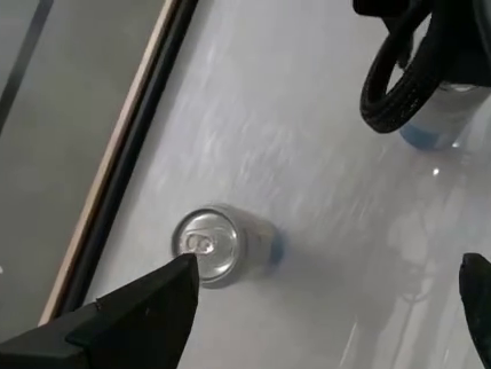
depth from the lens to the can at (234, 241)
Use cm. About 26.5 cm.
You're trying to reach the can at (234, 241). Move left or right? Left, judging by the image.
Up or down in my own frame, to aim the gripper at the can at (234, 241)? You'd move down.
